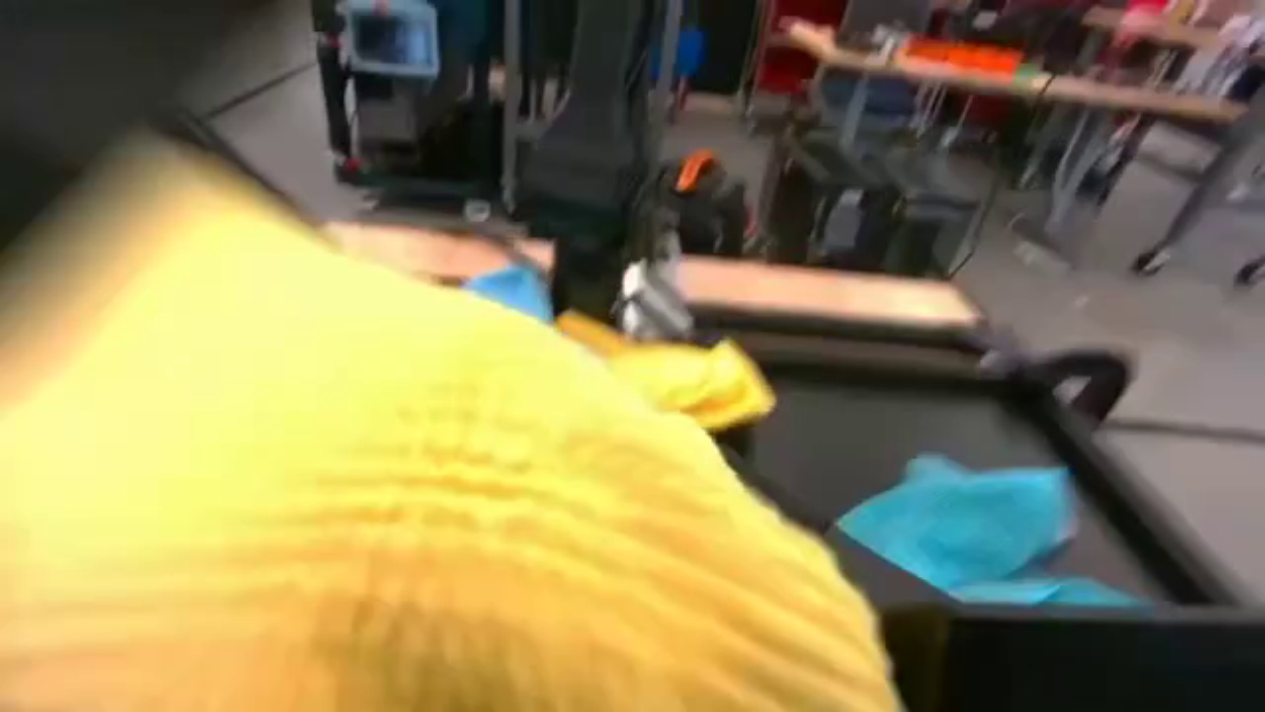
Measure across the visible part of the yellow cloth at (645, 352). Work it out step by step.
Physical size ≈ 16.0 cm
Opposite edges: (561, 316), (771, 408)
Apparent size = √((771 - 561)² + (408 - 316)²) = 229 px
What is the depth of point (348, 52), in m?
2.17
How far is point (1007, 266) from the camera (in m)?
2.86
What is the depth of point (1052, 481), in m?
0.35
